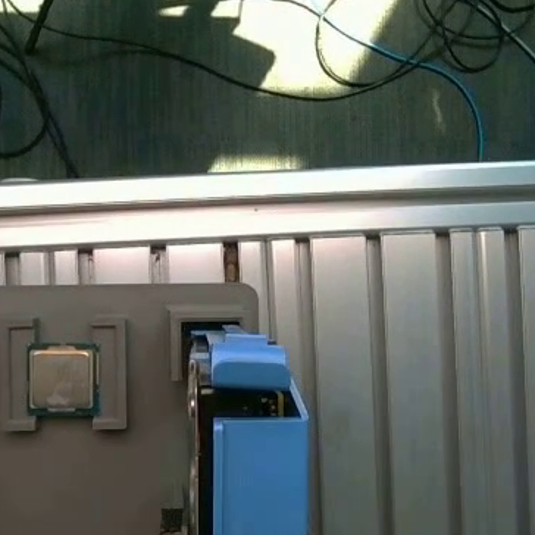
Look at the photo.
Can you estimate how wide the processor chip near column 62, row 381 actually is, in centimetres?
4 centimetres
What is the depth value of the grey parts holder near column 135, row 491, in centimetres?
Somewhere near 31 centimetres.
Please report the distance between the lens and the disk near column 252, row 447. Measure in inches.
The camera is 4 inches from the disk near column 252, row 447.
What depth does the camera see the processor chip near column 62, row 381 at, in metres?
About 0.30 metres from the camera.
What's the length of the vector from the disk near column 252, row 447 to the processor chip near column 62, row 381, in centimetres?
Best guess: 20 centimetres.
